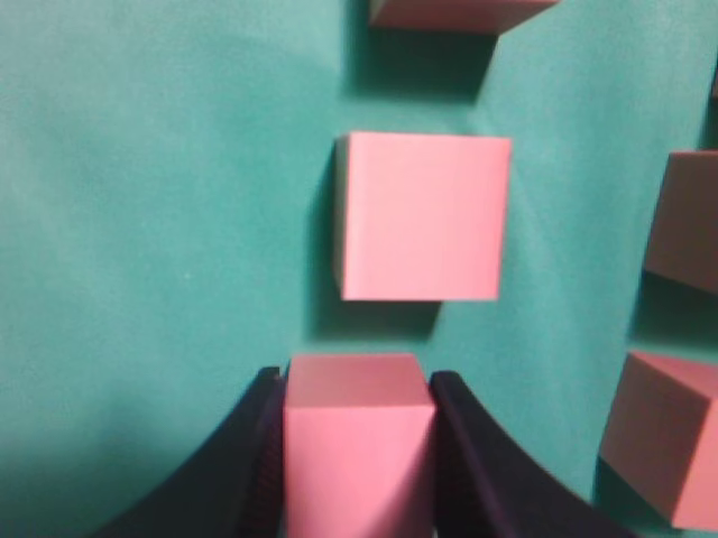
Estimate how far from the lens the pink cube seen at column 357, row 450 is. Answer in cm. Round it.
10 cm
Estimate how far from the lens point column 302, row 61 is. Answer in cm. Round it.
12 cm
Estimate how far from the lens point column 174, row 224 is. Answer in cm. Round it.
12 cm
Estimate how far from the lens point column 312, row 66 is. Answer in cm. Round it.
12 cm
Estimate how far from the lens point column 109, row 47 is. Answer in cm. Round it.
11 cm
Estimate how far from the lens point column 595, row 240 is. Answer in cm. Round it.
14 cm
